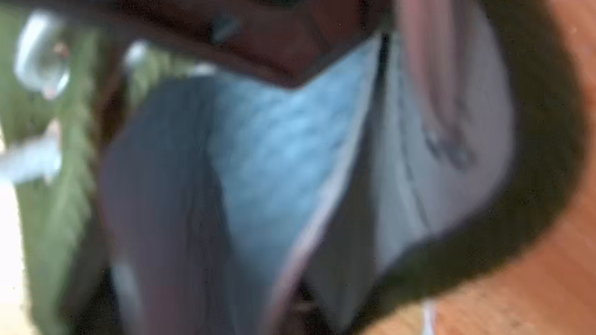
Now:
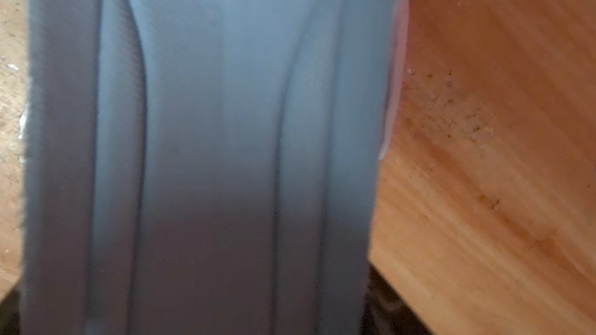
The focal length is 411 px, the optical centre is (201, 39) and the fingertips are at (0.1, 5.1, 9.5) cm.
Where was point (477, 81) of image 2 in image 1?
[509, 275]
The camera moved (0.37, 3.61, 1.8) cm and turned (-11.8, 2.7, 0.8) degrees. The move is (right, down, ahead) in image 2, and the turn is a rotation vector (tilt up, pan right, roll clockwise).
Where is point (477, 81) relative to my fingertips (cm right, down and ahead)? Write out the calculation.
Same point in image 1: (509, 275)
Lens distortion: small, but non-square pixels can throw off triangulation
Estimated depth: about 17.8 cm
Right of the camera = (x - centre x) * depth / focal length = (477 - 201) * 17.8 / 411 = 12.0 cm
Down from the camera = (y - centre y) * depth / focal length = (81 - 39) * 17.8 / 411 = 1.8 cm
From the fingertips = (right, down, depth) - fingertips = (12.0, 1.8, 17.8) - (0.1, 5.1, 9.5) = (11.9, -3.3, 8.3) cm
Between the fingers? no
